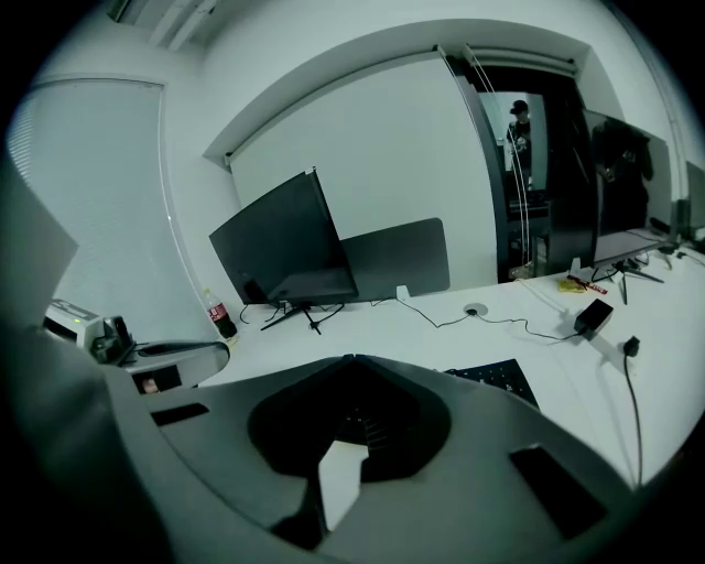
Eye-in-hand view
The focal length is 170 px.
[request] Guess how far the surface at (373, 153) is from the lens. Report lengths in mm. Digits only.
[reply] 595
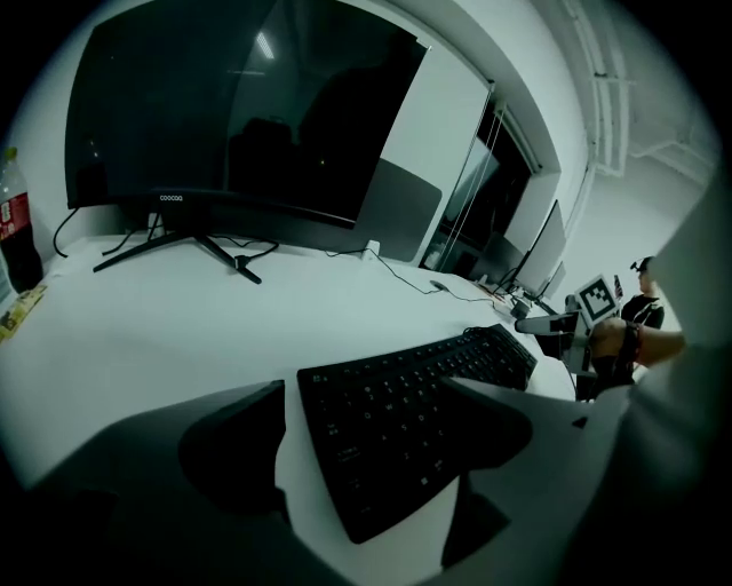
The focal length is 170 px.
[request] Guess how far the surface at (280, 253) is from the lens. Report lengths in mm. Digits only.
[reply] 350
